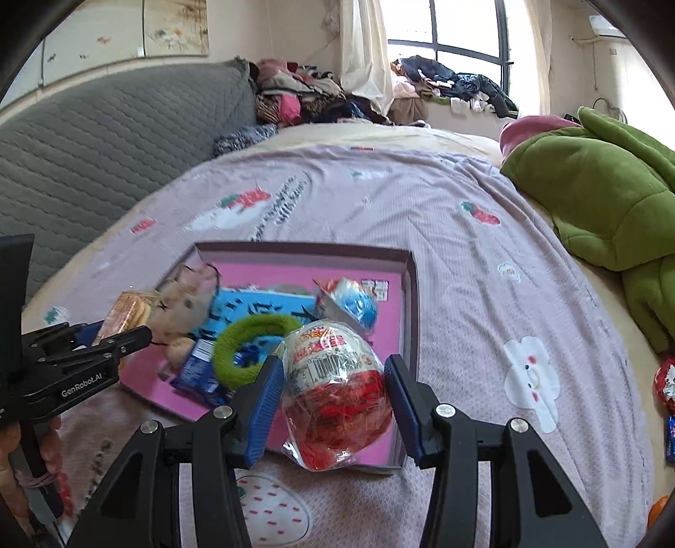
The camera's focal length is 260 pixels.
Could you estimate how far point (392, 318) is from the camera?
~24.6 centimeters
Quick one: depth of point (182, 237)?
~39.8 centimeters
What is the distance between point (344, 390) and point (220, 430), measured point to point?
~5.2 centimeters
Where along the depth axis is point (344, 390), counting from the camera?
~10.0 centimeters
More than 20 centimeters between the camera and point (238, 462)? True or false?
False
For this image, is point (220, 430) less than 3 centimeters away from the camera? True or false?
False
